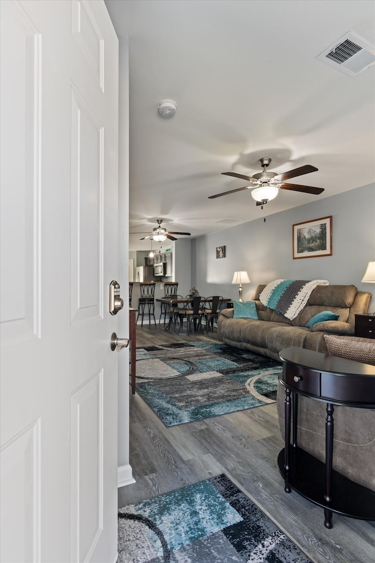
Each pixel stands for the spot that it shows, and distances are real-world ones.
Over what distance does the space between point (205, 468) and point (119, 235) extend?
1.48 meters

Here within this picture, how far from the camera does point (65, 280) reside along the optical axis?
698 mm

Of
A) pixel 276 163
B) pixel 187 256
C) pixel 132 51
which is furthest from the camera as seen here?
pixel 187 256

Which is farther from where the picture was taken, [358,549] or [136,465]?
[136,465]

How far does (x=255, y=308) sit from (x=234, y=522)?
14.5ft

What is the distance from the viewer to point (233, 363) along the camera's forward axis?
4.12 meters

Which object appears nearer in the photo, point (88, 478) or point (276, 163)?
point (88, 478)

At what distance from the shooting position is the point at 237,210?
5.70 m

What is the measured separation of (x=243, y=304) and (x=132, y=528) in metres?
4.52

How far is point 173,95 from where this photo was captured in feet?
7.39

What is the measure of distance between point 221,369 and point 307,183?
2883 mm

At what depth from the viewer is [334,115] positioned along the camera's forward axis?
2549 millimetres

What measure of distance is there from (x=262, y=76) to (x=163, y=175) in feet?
6.85

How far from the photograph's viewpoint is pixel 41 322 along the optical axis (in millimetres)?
592

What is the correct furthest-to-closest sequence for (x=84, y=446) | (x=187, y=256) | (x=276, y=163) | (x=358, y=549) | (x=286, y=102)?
(x=187, y=256)
(x=276, y=163)
(x=286, y=102)
(x=358, y=549)
(x=84, y=446)

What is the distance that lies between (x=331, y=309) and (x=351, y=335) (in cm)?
74

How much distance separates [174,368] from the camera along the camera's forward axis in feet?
12.8

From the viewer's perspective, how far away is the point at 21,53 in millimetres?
531

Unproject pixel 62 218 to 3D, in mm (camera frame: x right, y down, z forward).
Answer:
(-286, -144, 680)

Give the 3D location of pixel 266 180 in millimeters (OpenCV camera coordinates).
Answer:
(901, -1147, 3375)

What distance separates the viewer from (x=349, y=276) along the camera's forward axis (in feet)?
15.0

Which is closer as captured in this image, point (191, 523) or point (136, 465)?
point (191, 523)

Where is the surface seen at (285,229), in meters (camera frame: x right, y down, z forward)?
(1.90, -1.02, 5.79)
